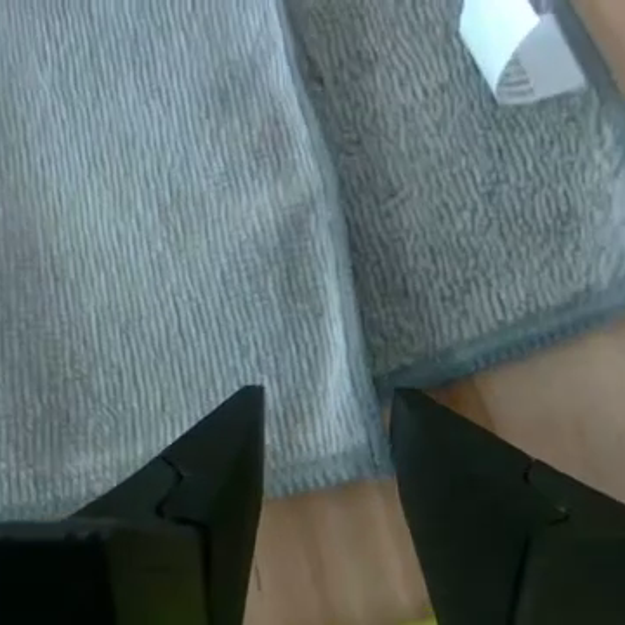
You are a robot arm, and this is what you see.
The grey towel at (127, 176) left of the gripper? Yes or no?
Yes
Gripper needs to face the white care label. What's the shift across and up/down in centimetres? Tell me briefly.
It needs 3.7 cm right and 7.1 cm up.
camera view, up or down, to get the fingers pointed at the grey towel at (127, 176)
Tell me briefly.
Up, in the camera frame.
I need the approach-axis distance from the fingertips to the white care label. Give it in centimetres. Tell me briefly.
Still 3.2 cm.
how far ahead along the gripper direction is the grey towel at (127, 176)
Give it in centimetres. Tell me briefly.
The grey towel at (127, 176): 5.5 cm.
